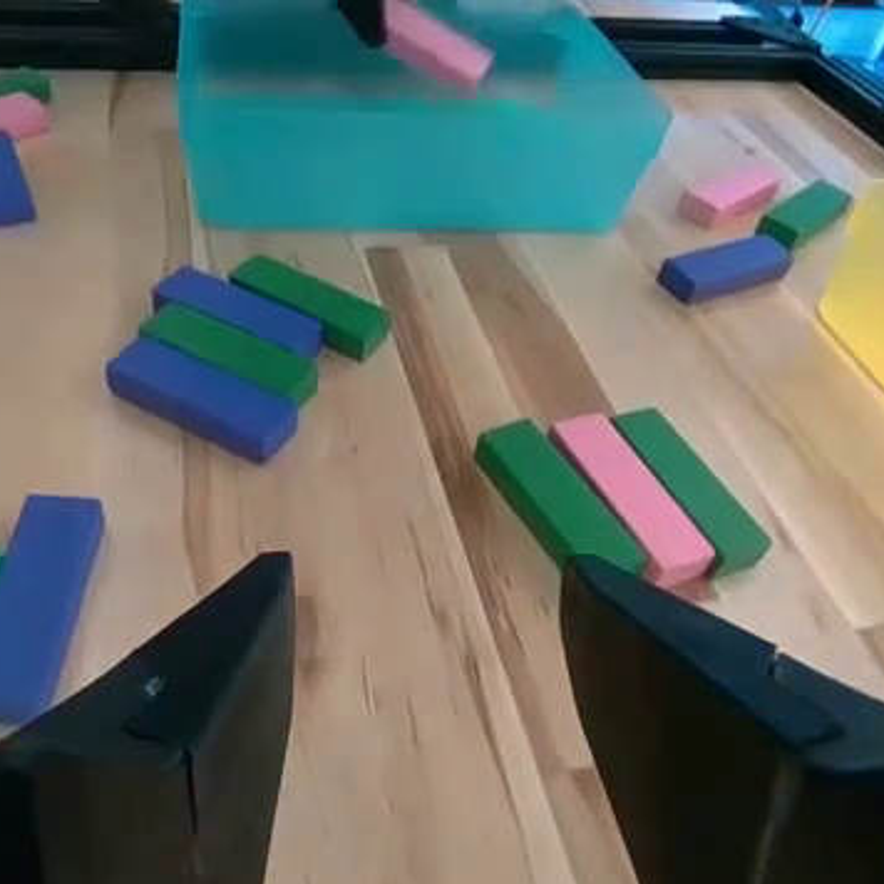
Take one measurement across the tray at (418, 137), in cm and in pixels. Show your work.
Physical size ≈ 24.4 cm
Edges: (177, 116), (669, 116)
Size in pixels = 669 − 177 = 492 px
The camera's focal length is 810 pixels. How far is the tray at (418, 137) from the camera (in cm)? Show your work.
Distance from the camera = focal length × physical size ÷ size in pixels = 810 × 24.4 ÷ 492 = 40.2 cm
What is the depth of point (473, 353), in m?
0.37
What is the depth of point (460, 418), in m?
0.34
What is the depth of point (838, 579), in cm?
29.9
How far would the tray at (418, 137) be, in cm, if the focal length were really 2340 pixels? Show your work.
Distance from the camera = focal length × physical size ÷ size in pixels = 2340 × 24.4 ÷ 492 = 116.0 cm
